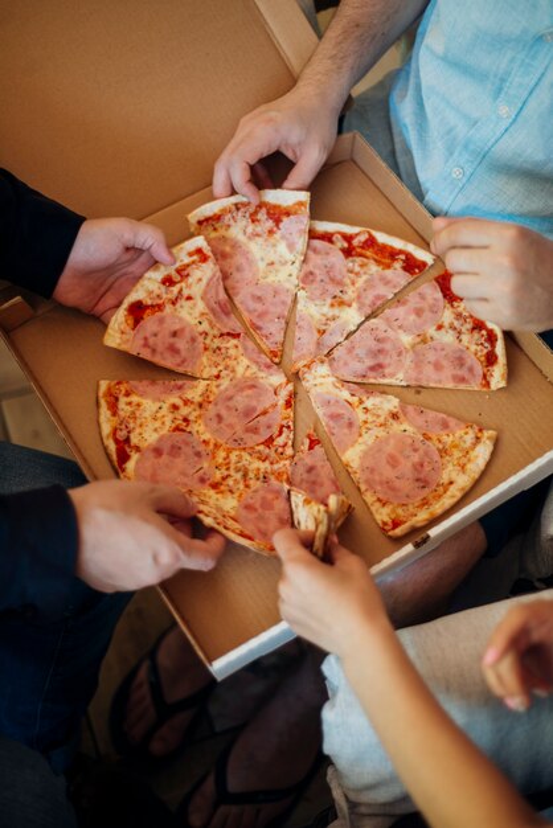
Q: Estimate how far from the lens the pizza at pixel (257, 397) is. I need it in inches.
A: approximately 31.0 inches
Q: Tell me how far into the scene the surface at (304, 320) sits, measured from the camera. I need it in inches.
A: approximately 32.4 inches
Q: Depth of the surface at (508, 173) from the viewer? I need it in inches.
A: approximately 31.4 inches
